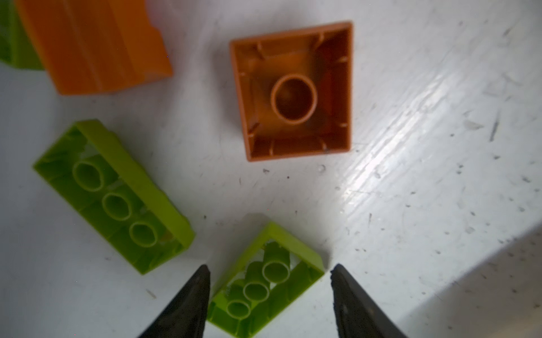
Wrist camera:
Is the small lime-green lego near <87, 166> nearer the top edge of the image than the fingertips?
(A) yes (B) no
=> A
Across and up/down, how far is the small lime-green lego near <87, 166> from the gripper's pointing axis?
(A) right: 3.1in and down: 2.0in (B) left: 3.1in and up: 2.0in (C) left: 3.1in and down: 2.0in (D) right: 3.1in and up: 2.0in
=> B
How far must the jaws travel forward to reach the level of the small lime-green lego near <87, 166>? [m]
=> 0.013m.
